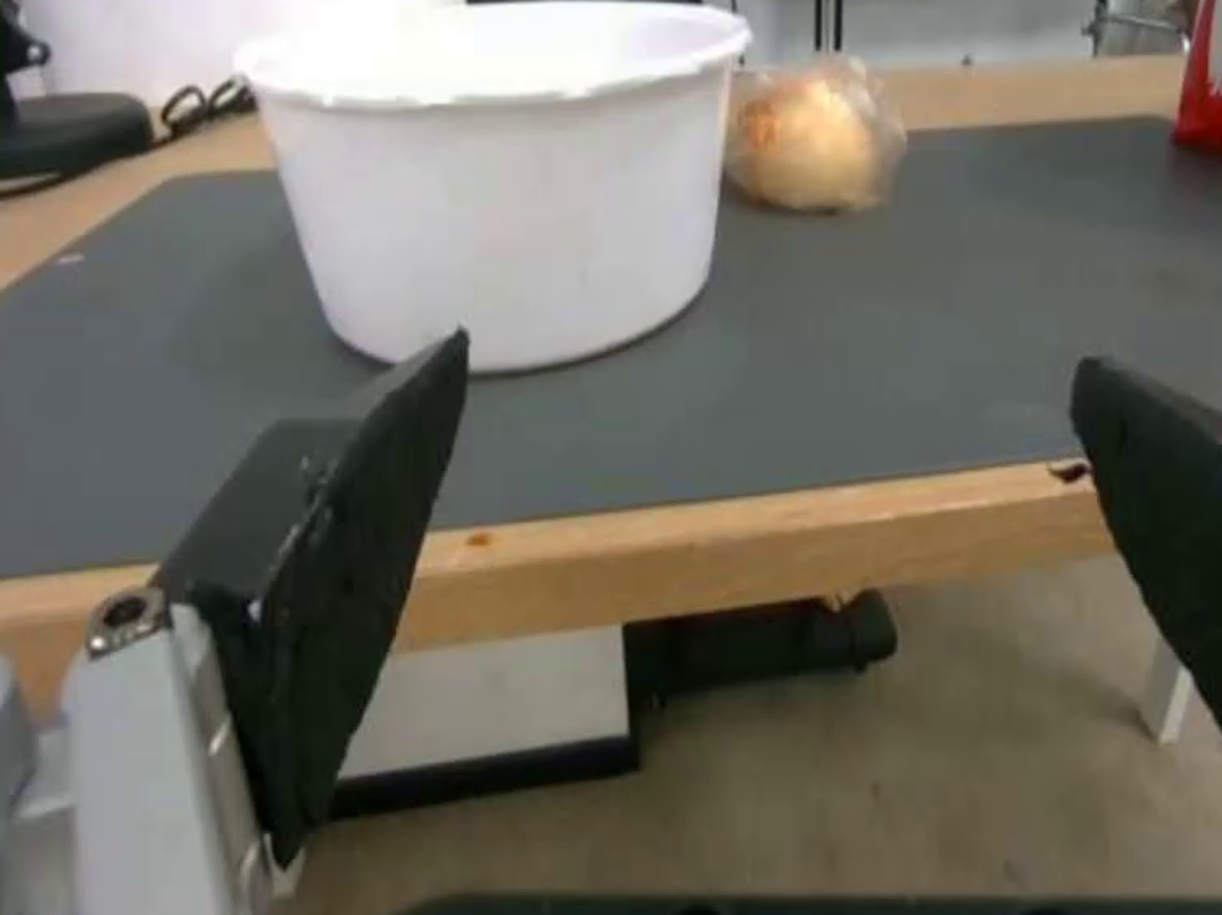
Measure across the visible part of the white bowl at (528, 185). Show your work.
True span ≈ 18.3 cm
Opposite edges: (287, 201), (719, 173)
Apparent span = √((719 − 287)² + (201 − 173)²) = 433 px
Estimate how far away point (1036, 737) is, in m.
1.185
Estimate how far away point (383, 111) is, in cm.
27.7
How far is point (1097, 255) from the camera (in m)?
0.421
